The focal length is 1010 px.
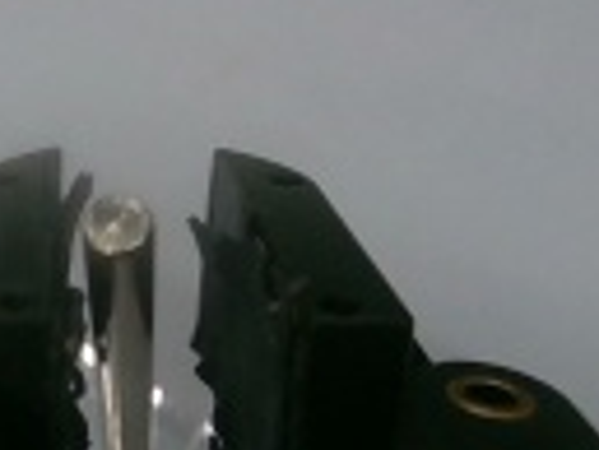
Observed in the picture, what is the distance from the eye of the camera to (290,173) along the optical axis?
0.097 m

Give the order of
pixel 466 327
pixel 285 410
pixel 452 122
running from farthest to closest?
pixel 452 122
pixel 466 327
pixel 285 410

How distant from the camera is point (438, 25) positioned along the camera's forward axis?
7.81 inches

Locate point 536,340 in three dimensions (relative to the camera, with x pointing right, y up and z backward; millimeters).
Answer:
(33, -17, -162)

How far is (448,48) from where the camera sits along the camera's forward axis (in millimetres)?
195

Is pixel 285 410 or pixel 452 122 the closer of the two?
pixel 285 410

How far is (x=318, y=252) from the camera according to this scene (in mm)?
84

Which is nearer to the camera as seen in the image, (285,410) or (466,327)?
(285,410)

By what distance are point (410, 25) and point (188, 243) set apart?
6.4 centimetres

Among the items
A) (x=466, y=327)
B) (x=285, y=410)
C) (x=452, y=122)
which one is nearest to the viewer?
(x=285, y=410)

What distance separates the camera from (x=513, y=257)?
17.0cm

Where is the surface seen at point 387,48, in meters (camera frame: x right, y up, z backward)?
(0.015, 0.032, -0.194)

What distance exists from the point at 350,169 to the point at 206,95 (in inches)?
1.15

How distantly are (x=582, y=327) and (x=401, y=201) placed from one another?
0.032 m

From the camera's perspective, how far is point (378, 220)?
17.2 cm

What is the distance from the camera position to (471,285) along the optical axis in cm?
16.6

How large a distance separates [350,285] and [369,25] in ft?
0.411

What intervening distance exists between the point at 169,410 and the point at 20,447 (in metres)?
0.073

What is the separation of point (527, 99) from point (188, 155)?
2.34 inches

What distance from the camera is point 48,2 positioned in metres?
0.195

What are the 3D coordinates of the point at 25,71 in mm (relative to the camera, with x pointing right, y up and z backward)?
(-51, 29, -184)

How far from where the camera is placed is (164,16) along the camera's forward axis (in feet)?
0.640
